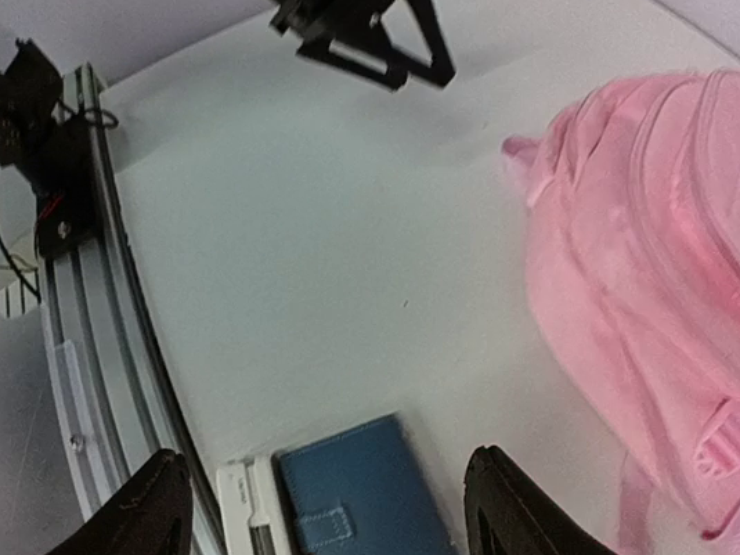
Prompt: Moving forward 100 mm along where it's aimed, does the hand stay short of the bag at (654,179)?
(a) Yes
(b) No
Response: (a)

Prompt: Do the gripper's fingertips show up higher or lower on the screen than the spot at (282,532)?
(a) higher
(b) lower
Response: (a)

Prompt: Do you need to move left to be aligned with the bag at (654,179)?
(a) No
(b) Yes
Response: (a)

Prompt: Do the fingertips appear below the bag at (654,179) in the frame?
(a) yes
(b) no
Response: (a)

